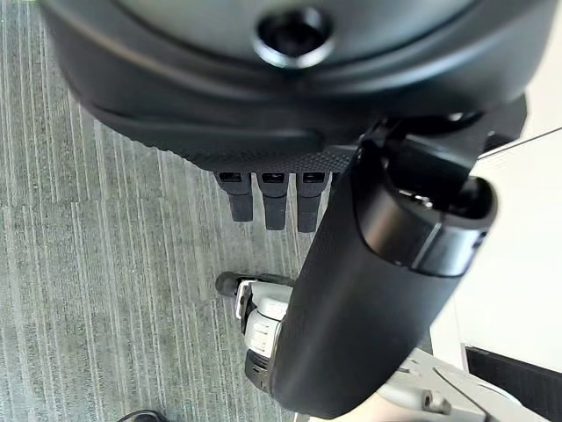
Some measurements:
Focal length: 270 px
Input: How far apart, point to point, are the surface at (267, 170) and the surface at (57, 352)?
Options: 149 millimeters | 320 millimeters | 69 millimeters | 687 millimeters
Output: 687 millimeters
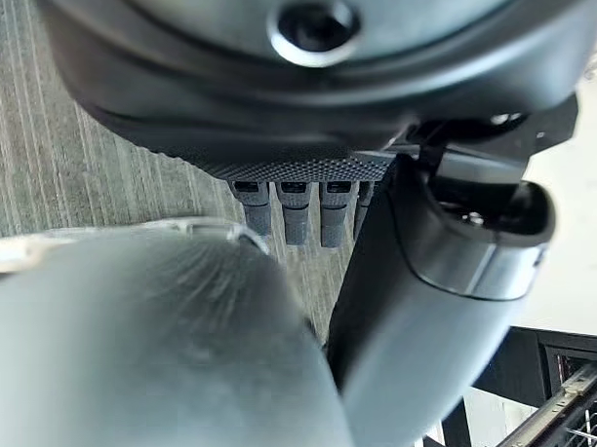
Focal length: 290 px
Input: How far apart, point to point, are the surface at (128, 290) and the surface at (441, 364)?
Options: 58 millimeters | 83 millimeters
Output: 83 millimeters
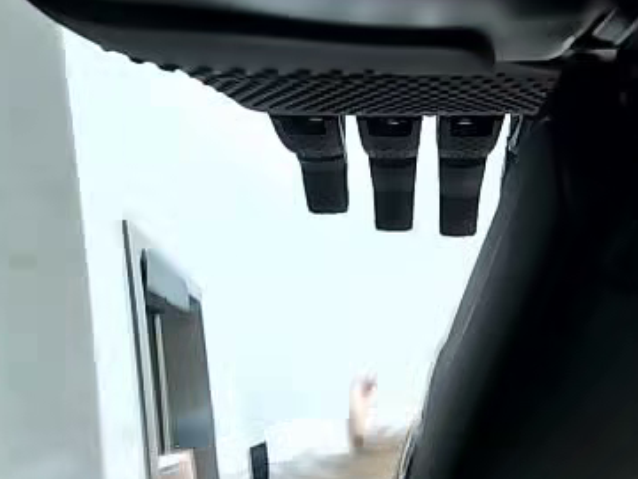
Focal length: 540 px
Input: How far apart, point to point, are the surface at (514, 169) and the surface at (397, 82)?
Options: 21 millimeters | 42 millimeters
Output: 21 millimeters
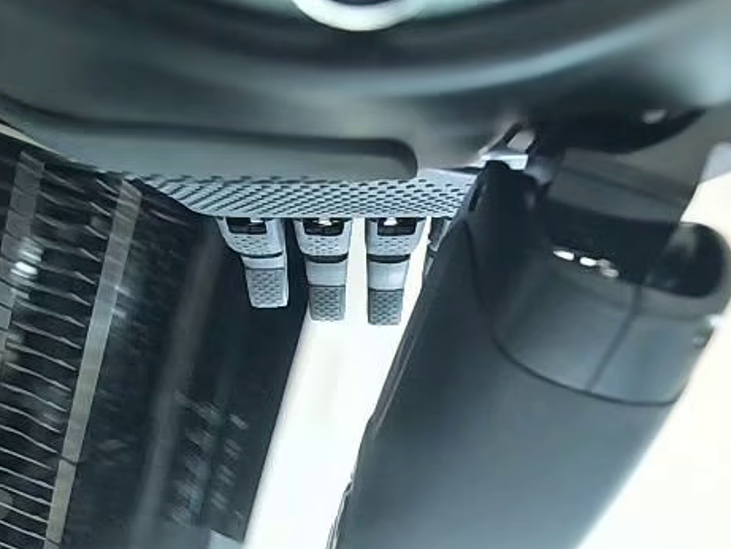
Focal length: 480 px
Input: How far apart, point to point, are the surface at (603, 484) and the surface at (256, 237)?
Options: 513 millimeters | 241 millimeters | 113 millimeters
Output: 113 millimeters
